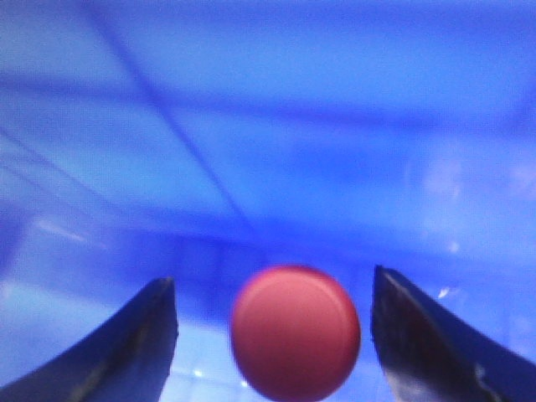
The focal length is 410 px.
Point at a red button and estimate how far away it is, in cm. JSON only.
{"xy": [296, 332], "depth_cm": 11.2}
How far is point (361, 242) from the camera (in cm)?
14.9
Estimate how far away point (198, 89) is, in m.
0.073
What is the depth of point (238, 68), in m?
0.065
